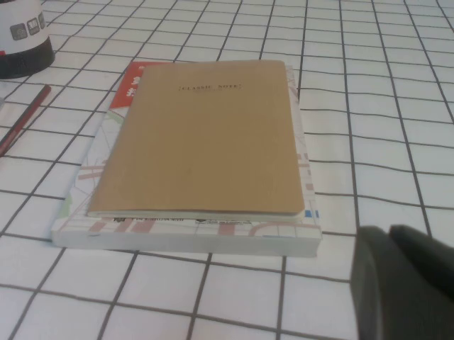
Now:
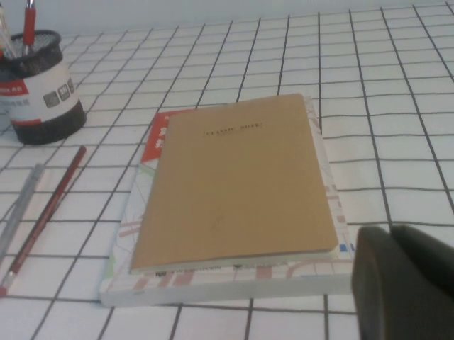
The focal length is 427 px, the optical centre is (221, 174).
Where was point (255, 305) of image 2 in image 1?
[213, 260]
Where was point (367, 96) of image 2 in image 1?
[347, 74]
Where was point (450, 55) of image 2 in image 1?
[432, 45]
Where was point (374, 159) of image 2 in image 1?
[347, 134]
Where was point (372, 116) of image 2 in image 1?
[349, 94]
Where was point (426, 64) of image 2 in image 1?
[408, 51]
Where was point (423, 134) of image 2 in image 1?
[397, 116]
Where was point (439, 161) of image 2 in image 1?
[410, 144]
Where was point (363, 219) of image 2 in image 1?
[330, 189]
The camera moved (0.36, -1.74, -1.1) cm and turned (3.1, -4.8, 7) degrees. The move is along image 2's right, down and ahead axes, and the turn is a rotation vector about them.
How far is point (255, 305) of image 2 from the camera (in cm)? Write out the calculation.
Same point in image 1: (213, 260)
Lens distortion: small
With the camera's turn undone = (213, 260) rotated by (-3.1, 4.8, -7) degrees = (261, 283)
Parallax in y = 283 - 305 = -22 px
Pixels from centre = 283 - 174 = 109 px
Depth = (focal length * move down - pixels from centre * move ahead) / parallax = (427 * (-1.74) - 109 * (-1.1)) / (-22) = (-742.98 - (-119.9)) / (-22) = -623.08 / (-22) = 28.3 cm
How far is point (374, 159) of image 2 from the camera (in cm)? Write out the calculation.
Same point in image 1: (347, 134)
Lens distortion: small
With the camera's turn undone = (347, 134) rotated by (-3.1, 4.8, -7) degrees = (382, 139)
Parallax in y = 139 - 159 = -20 px
Pixels from centre = 139 - 174 = -35 px
Depth = (focal length * move down - pixels from centre * move ahead) / parallax = (427 * (-1.74) - (-35) * (-1.1)) / (-20) = (-742.98 - 38.5) / (-20) = -781.48 / (-20) = 39.1 cm
